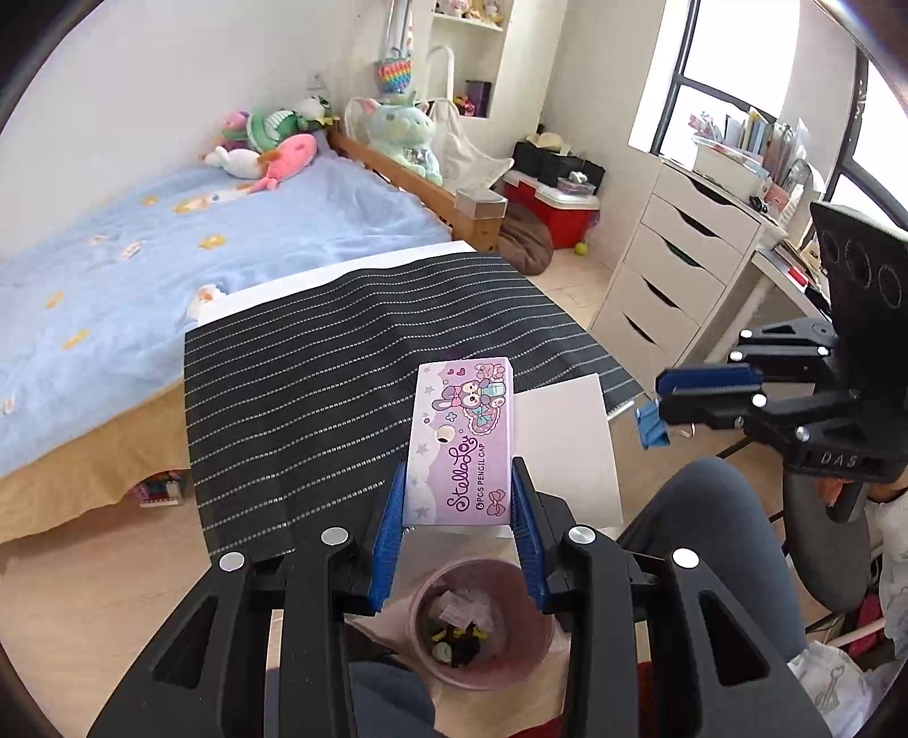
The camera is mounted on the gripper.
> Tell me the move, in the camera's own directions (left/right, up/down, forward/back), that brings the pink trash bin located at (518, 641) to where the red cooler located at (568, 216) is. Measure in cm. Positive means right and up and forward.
41.9, 123.4, 97.6
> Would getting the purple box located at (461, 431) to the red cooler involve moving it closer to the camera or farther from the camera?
farther
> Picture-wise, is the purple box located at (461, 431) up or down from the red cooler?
down
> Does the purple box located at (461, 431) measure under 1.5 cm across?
no
